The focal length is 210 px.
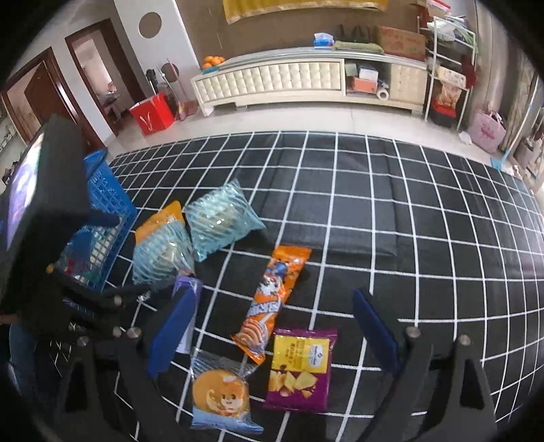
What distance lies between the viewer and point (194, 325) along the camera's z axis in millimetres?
192

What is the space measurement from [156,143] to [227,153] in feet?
5.052

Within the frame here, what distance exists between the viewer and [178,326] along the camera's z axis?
8.3cm

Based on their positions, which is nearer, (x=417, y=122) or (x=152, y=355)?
(x=152, y=355)

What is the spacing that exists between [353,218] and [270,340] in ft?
0.517

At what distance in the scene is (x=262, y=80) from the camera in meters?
1.148

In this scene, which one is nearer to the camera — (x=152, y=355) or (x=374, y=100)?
(x=152, y=355)

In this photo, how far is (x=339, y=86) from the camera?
42.17 inches

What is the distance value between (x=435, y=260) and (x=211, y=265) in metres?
0.254

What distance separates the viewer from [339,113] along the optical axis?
3.707ft

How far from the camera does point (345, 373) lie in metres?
0.143

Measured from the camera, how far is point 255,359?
154mm

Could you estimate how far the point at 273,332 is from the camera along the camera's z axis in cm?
17.6

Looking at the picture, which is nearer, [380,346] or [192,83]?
[380,346]

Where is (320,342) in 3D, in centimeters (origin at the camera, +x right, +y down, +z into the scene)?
(4.1, 9.7, 16.0)

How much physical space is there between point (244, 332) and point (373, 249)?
0.152 m

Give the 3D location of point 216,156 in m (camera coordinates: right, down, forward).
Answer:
(-0.100, -0.134, 0.346)

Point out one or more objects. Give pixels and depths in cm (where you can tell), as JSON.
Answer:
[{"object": "black grid-patterned mat", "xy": [391, 204], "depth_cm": 22.6}, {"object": "red bag", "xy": [153, 114], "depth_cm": 141.2}, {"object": "yellow cloth", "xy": [299, 6]}, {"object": "long cream tufted cabinet", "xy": [272, 82], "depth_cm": 114.9}]
